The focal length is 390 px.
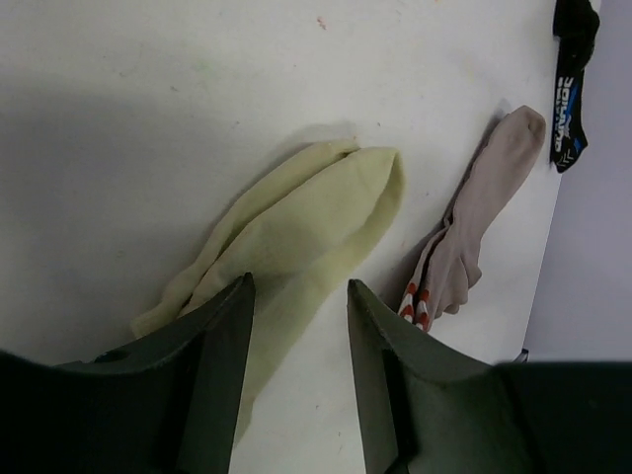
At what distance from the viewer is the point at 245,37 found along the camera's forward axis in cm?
13.9

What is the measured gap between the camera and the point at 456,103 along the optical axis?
0.278 m

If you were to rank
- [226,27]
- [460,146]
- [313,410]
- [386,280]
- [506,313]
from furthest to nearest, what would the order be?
[506,313] → [460,146] → [386,280] → [313,410] → [226,27]

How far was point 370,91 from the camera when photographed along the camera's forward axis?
0.201 m

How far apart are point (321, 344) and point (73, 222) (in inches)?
5.70

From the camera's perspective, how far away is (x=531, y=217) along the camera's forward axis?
0.527 m

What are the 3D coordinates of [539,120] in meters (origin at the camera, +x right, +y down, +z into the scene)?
(0.204, -0.108, 0.347)

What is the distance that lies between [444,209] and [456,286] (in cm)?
6.7

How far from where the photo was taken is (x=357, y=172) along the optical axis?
0.162 metres

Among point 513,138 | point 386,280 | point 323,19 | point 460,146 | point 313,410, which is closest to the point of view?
point 323,19

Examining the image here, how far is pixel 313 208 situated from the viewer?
0.156m

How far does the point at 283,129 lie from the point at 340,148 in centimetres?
2.5

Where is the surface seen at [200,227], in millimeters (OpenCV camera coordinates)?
(-42, -4, 142)

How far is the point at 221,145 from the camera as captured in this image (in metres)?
0.142

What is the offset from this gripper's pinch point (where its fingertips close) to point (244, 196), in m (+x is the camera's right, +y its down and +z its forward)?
(-0.021, -0.035, 0.001)

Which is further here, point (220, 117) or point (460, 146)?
point (460, 146)

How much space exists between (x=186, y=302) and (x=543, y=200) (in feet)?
1.875

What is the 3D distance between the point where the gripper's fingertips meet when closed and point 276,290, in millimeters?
16

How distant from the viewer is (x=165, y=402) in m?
0.064

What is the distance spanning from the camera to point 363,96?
7.78 inches

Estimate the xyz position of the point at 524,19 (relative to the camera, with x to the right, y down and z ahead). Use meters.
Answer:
(0.190, -0.199, 0.345)

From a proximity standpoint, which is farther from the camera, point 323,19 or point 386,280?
point 386,280

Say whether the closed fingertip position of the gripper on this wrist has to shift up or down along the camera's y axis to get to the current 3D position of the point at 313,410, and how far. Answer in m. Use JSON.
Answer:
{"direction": "down", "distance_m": 0.083}

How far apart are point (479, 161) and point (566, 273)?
1.511ft

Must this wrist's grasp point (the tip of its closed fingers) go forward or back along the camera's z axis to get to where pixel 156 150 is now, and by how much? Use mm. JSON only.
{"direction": "back", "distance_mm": 25}

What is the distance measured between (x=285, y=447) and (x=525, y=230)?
44.5 cm

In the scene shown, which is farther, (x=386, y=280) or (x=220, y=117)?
(x=386, y=280)
